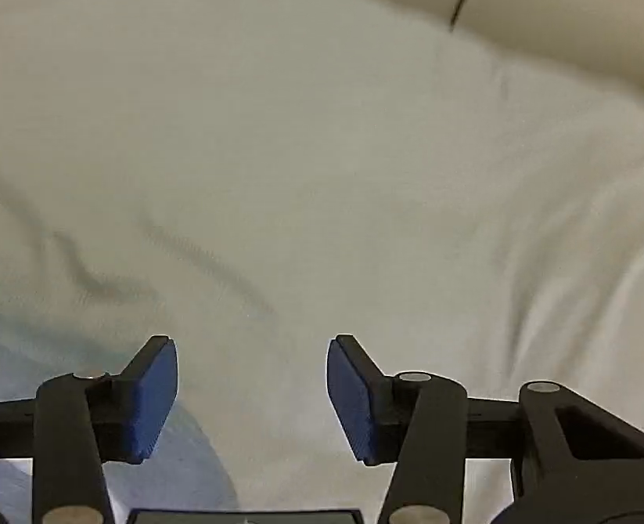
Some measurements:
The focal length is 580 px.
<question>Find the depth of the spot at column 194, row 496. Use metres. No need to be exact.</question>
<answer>0.33 metres.</answer>
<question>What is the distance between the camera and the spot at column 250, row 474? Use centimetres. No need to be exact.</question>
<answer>35 centimetres.</answer>
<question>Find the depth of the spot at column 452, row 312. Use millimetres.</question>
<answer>481 millimetres.</answer>
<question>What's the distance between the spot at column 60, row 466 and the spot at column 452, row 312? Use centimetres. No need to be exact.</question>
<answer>44 centimetres.</answer>
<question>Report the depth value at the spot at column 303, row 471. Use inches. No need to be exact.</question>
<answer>14 inches.</answer>
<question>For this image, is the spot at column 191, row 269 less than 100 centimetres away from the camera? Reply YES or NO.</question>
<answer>YES.</answer>
